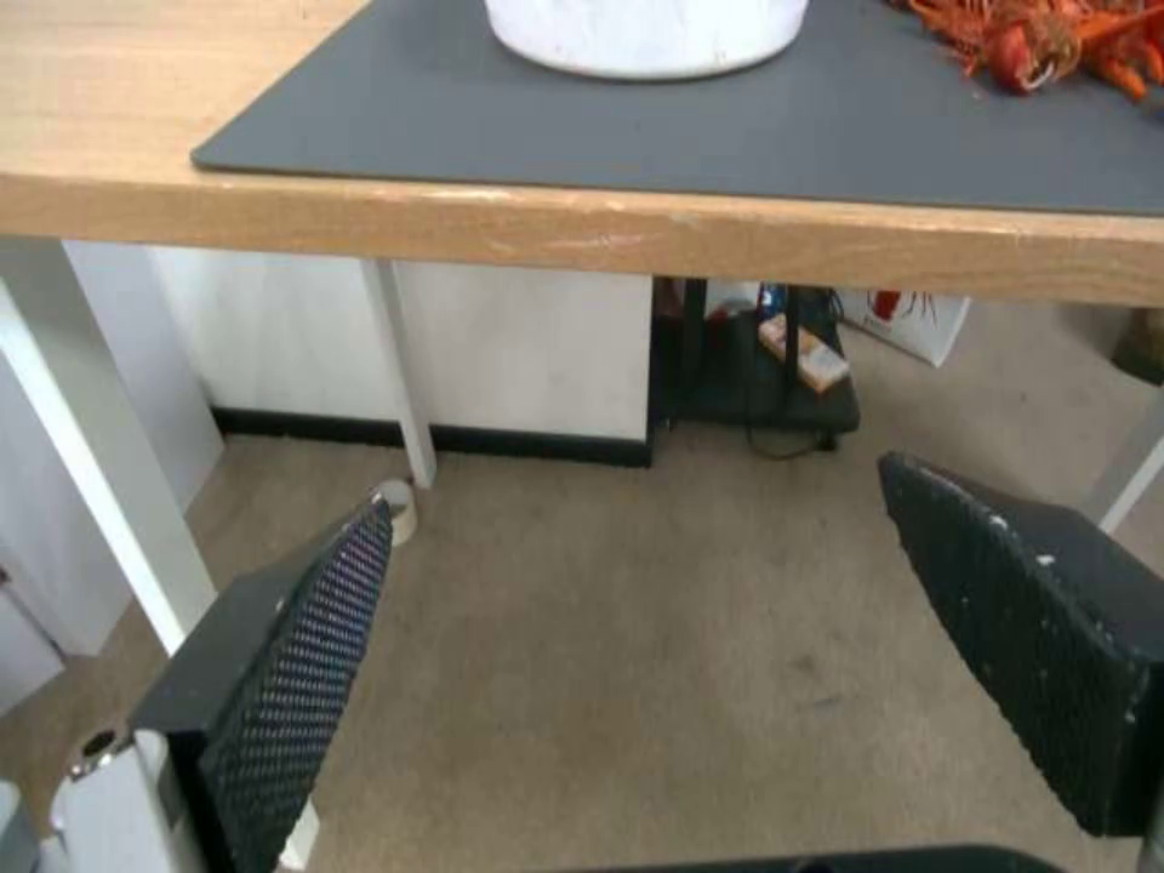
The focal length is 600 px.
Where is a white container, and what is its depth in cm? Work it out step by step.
Position in the image: (592, 38)
Endpoints: (500, 39), (792, 39)
Size in pixels = 792 − 500 = 292 px
Real size ≈ 17.1 cm
Depth = focal length × real size / size in pixels = 600 × 17.1 / 292 = 35.1 cm
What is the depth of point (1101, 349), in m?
1.425
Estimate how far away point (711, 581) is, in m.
1.022
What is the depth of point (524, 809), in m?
0.802
